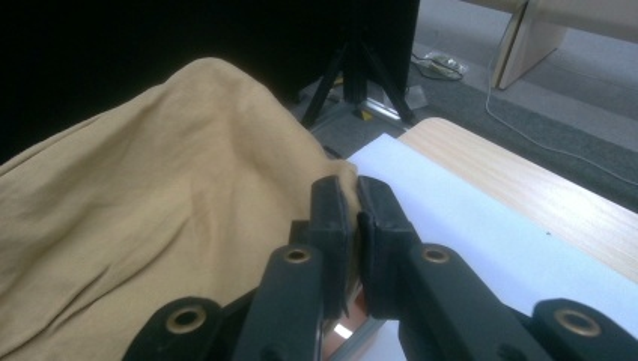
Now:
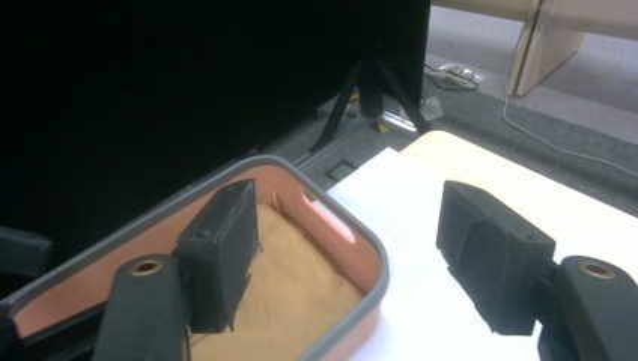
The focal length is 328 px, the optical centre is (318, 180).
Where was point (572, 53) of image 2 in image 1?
[553, 49]
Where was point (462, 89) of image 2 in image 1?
[446, 79]
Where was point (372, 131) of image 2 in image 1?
[355, 118]
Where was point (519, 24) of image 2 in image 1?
[507, 16]
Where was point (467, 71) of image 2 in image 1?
[451, 61]
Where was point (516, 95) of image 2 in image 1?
[499, 88]
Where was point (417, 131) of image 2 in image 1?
[400, 119]
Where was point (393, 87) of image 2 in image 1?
[378, 73]
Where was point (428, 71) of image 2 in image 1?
[413, 59]
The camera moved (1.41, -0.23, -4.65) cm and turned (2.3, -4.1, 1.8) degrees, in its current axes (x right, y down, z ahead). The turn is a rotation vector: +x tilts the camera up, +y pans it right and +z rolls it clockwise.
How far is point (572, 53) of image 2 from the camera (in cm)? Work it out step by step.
In image 1: (553, 49)
Lens distortion: small
Without the rotation = (553, 49) rotated by (-2.3, 4.1, -1.8) degrees = (582, 49)
Shift in x = 582 - 572 = 10 px
Pixels from centre = 582 - 318 = 264 px
Depth = (focal length * move right - pixels from centre * move ahead) / shift = (328 * 1.41 - 264 * (-4.65)) / 10 = (462.48 - (-1227.6)) / 10 = 1690.08 / 10 = 169.0 cm
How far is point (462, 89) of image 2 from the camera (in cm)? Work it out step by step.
In image 1: (446, 79)
Lens distortion: small
Without the rotation = (446, 79) rotated by (-2.3, 4.1, -1.8) degrees = (469, 86)
Shift in x = 469 - 462 = 7 px, too small to triangulate
Estimated depth ~ 166.0 cm
